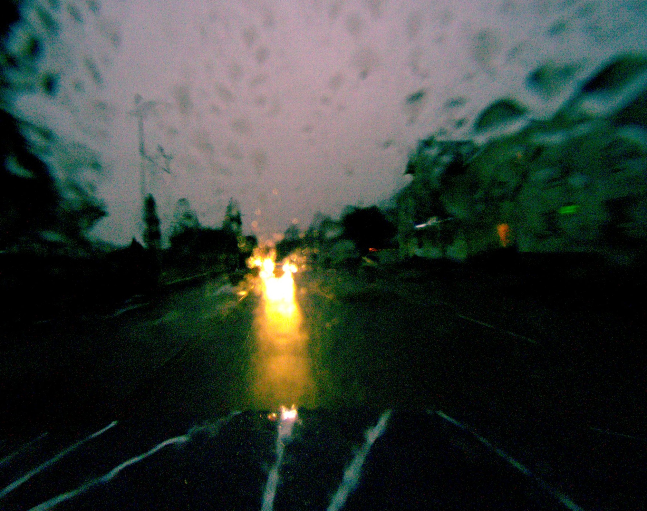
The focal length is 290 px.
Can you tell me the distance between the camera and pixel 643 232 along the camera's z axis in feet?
49.1

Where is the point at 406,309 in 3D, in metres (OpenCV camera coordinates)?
(2.64, 1.79, 10.07)

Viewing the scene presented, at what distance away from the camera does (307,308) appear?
34.0 feet

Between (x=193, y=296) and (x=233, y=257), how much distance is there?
30.5 metres

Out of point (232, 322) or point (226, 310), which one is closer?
point (232, 322)

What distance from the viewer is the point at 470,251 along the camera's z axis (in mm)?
26385

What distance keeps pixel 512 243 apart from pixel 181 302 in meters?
27.1

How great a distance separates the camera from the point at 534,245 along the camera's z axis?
66.2 ft

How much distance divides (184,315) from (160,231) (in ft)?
28.3

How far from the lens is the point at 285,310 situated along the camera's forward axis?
32.1 ft

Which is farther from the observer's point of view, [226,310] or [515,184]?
[515,184]

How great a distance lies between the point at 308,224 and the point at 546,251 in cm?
4085

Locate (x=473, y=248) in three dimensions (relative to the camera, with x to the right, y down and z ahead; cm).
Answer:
(1231, -48, 2640)

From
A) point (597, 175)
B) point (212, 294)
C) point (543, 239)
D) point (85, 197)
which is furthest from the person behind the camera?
point (543, 239)

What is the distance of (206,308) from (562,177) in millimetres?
20648

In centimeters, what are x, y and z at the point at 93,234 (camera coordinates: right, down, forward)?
(-653, -59, 760)

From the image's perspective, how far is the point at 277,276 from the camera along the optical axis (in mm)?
29278

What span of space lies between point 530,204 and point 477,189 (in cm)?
663

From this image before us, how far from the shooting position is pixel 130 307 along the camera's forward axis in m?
10.3

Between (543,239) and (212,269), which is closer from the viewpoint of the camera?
(543,239)

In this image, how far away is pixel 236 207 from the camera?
64.7 m

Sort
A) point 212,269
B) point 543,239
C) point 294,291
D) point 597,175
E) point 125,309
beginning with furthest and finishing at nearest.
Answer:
1. point 212,269
2. point 543,239
3. point 597,175
4. point 294,291
5. point 125,309

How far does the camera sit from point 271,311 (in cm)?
940
